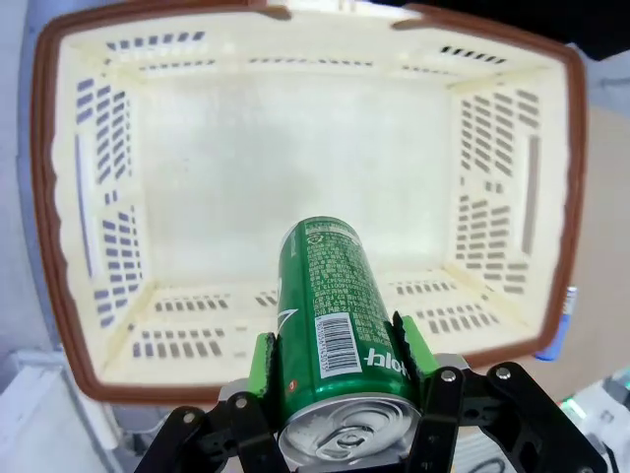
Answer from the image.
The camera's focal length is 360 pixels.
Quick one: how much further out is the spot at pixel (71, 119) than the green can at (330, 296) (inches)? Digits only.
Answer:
1.9
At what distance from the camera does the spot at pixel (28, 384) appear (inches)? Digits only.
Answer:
46.8
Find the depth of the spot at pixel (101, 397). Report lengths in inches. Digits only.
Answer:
7.9
